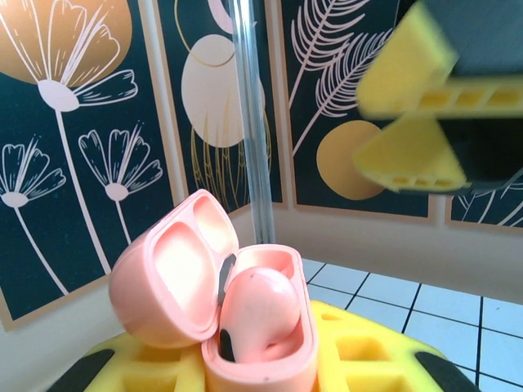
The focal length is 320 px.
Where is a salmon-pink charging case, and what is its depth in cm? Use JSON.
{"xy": [164, 283], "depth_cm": 5.7}
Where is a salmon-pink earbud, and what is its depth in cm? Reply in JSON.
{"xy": [260, 309], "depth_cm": 6.1}
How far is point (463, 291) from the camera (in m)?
0.656
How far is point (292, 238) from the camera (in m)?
0.876
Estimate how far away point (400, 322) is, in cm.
52.9
